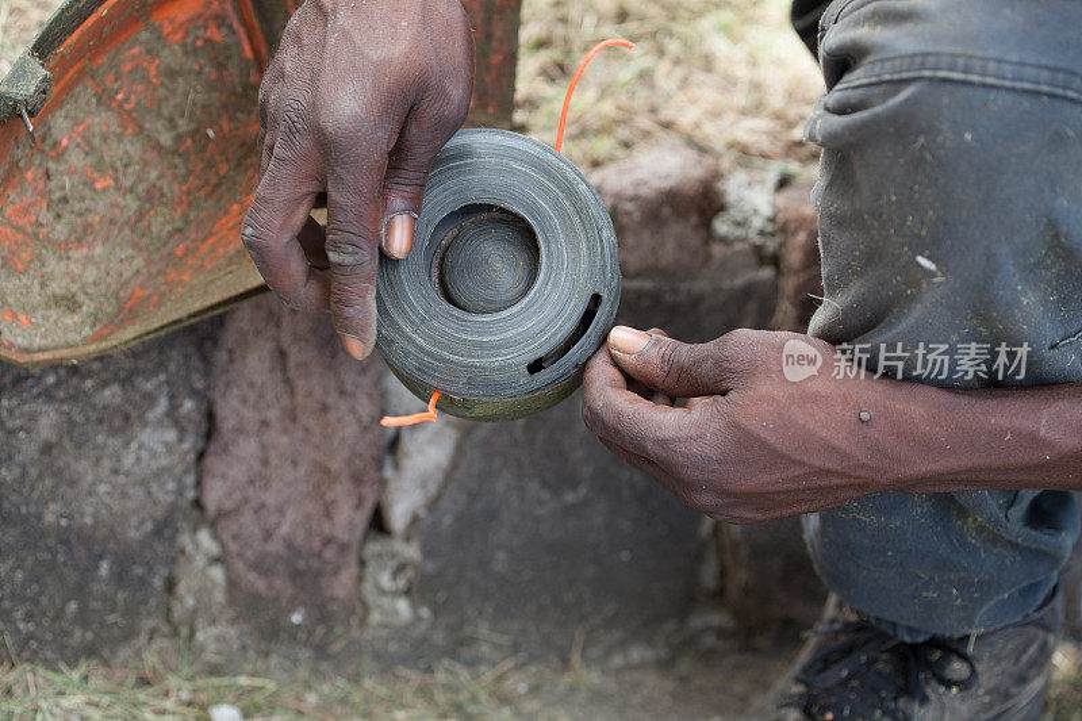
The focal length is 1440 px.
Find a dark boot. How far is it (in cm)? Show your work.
Location: (921, 671)
Edge pixels: (783, 679), (1048, 663)
Apparent size = sqrt((1048 - 783)**2 + (679 - 663)**2) = 265 px
Actual size ~ 13.3 cm
Distance from the camera = focal length * actual size / apparent size = 1440 * 13.3 / 265 = 72.3 cm
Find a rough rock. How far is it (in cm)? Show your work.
Location: (291, 470)
Edge pixels: (275, 299), (299, 640)
Apparent size = sqrt((299 - 275)**2 + (640 - 299)**2) = 342 px
Actual size ~ 19.2 cm
Distance from the camera = focal length * actual size / apparent size = 1440 * 19.2 / 342 = 80.8 cm
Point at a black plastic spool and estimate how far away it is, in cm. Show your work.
Location: (499, 280)
Edge pixels: (467, 415), (532, 142)
Apparent size = sqrt((532 - 467)**2 + (415 - 142)**2) = 281 px
Actual size ~ 11.8 cm
Distance from the camera = focal length * actual size / apparent size = 1440 * 11.8 / 281 = 60.5 cm
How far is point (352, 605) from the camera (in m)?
0.842
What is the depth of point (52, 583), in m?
0.741
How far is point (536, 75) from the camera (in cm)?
89.5
